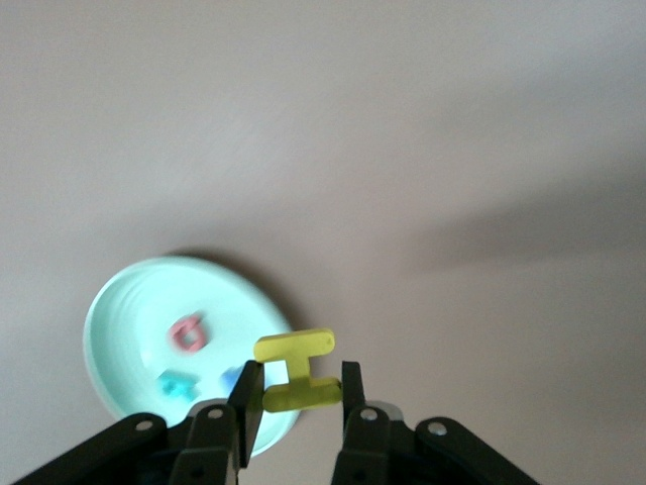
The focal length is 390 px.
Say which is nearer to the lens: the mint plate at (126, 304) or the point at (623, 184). The point at (623, 184).
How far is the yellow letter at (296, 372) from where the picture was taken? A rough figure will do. Approx. 14 cm.
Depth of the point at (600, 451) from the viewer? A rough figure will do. Approx. 31 cm.
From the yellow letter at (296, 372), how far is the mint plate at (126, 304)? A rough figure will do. Approx. 26 cm.
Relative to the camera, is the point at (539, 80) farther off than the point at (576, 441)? No.
